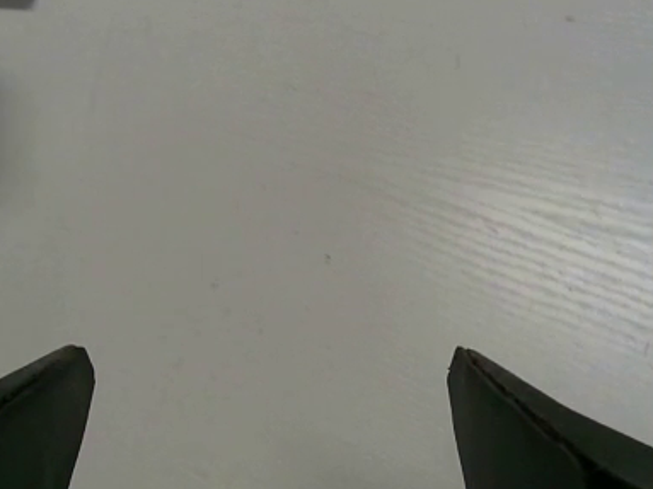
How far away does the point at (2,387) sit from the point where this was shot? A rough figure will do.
About 11 cm.
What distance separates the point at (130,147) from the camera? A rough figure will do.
About 42 cm.
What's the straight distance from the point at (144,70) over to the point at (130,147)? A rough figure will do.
About 5 cm.
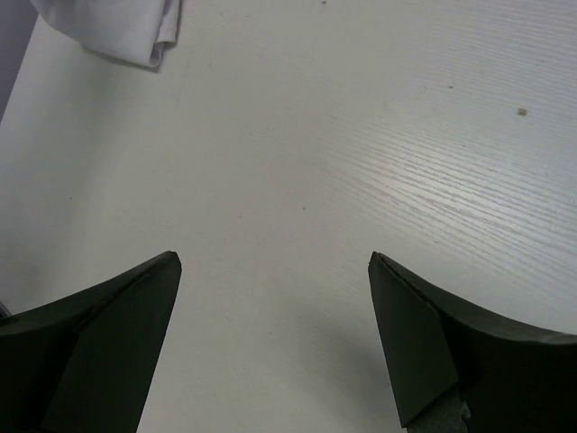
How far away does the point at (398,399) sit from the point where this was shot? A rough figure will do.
About 11 cm.
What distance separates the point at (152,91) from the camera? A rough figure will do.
About 43 cm.
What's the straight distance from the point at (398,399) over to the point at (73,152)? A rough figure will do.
About 53 cm.
